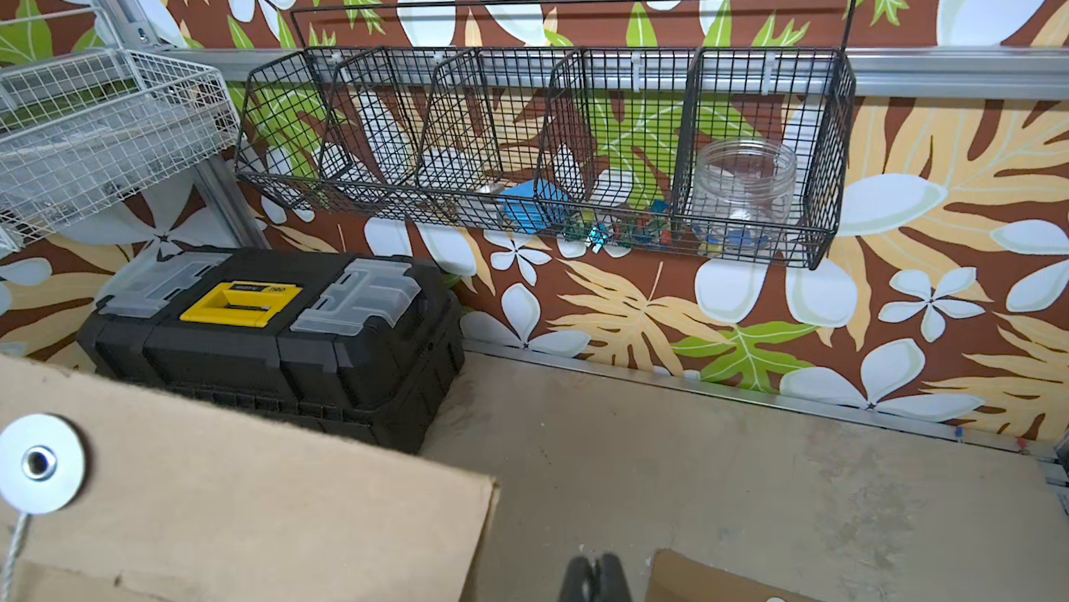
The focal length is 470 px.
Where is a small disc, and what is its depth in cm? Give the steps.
Location: (39, 449)
Endpoints: (38, 414), (38, 514)
Apparent size = 514 - 414 = 100 px
True size ≈ 2.4 cm
Distance = focal length * true size / apparent size = 470 * 2.4 / 100 = 11.3 cm
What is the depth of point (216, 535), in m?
0.122
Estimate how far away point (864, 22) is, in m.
0.387
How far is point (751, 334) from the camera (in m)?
0.616
